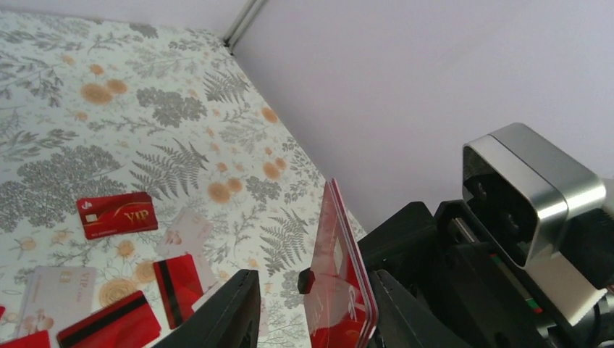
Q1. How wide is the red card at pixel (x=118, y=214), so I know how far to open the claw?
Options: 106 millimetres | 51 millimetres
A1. 51 millimetres

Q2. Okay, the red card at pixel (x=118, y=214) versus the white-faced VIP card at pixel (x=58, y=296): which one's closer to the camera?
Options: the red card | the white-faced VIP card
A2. the white-faced VIP card

